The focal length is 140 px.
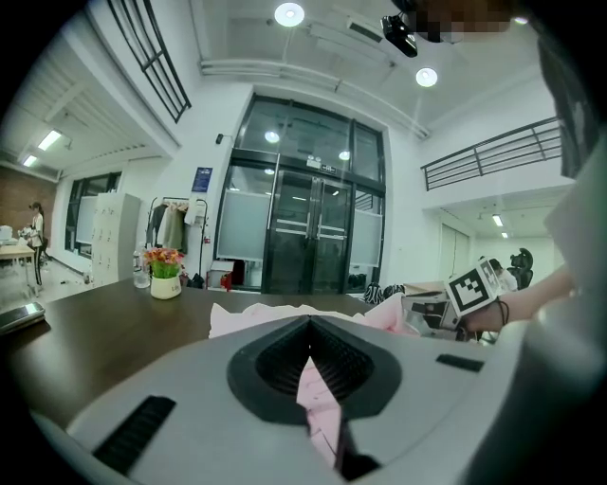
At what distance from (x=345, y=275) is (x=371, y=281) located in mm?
821

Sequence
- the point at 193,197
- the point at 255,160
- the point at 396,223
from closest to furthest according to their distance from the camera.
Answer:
the point at 193,197 → the point at 255,160 → the point at 396,223

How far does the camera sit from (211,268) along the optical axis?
192.2 centimetres

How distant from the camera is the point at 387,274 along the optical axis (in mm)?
2856

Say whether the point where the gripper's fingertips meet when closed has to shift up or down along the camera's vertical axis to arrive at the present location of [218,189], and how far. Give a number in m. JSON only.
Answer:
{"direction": "up", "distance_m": 0.974}

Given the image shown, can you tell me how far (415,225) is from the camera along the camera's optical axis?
304.6cm

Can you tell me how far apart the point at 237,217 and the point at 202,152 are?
4.477 feet

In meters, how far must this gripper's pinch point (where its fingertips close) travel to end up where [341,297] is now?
0.681

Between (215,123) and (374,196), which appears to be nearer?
(215,123)

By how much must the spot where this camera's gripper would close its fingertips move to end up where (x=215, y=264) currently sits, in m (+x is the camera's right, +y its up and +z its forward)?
(-1.404, -0.272, 1.895)

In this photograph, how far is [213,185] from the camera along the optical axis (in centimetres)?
202.1

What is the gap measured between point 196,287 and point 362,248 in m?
3.152

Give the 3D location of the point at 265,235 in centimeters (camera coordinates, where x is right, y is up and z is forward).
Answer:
(-74.2, 15.5, 255.5)

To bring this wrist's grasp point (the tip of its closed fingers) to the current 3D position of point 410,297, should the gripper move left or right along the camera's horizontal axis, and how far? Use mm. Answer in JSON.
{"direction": "right", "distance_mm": 215}

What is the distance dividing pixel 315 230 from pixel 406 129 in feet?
13.360

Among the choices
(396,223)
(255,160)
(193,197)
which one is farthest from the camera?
(396,223)

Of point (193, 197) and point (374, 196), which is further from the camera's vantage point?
point (374, 196)

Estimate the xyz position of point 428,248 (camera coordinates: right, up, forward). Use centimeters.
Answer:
(330.5, -12.9, 319.2)

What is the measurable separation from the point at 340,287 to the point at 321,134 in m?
3.492

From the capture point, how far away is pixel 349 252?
9.457 ft

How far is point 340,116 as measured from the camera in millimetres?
2936

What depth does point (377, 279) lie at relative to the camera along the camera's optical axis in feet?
10.129

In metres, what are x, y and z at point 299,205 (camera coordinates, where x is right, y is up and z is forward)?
(-0.125, 0.739, 2.668)

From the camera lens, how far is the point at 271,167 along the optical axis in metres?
2.537

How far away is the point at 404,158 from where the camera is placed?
117.51 inches

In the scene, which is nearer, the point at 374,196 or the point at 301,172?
the point at 301,172

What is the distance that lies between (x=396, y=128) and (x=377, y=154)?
45.37 inches
